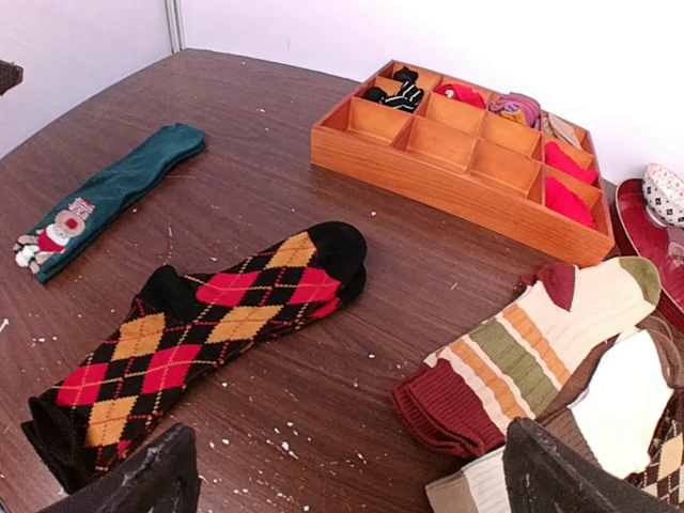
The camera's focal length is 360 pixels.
- Camera's-eye view: which sideways move, right or left, would risk hitting the dark teal sock seen at (x=81, y=216)?
- Left.
- Pushing it away from the image centre, which direction does the dark teal sock seen at (x=81, y=216) go: right or left?
- Left.
